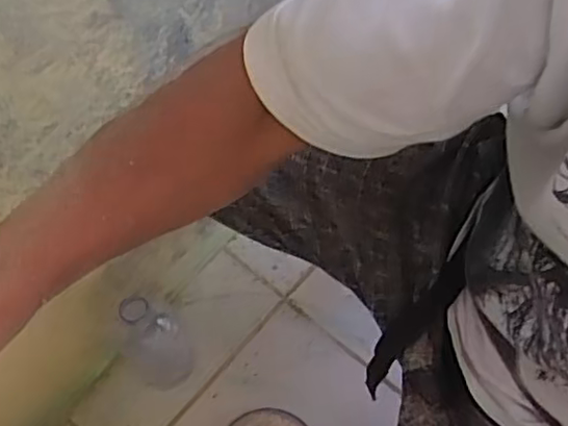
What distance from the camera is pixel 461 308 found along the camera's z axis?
1.801 ft

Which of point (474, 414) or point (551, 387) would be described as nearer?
point (551, 387)

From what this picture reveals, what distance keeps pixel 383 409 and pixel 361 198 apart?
1.227 ft

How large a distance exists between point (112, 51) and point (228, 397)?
1.541 feet

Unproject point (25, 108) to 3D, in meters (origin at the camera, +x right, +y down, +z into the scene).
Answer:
(-0.171, -0.069, 0.430)

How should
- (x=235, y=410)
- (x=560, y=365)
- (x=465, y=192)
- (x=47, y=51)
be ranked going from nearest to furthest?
(x=560, y=365) → (x=47, y=51) → (x=465, y=192) → (x=235, y=410)

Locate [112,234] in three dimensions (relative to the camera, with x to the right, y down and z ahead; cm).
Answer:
(-9.1, 1.2, 34.4)

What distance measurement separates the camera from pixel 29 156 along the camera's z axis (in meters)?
0.460

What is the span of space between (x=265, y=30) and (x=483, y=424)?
36.8 cm

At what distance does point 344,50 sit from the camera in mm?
309

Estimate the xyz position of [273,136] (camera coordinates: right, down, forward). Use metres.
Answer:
(-0.006, -0.042, 0.368)

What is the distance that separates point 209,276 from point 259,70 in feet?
1.834

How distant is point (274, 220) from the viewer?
53.0 cm

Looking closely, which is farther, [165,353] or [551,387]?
[165,353]

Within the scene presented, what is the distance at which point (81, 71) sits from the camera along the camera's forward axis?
1.499 feet

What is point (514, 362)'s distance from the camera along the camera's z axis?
47.8 centimetres

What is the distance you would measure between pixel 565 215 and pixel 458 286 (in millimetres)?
237

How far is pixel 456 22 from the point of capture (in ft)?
0.890

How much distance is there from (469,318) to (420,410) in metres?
0.087

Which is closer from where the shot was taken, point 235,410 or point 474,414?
point 474,414

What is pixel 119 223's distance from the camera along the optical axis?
34.3cm

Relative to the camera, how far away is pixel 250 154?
367 millimetres

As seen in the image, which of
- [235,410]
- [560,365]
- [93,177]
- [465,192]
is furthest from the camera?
[235,410]
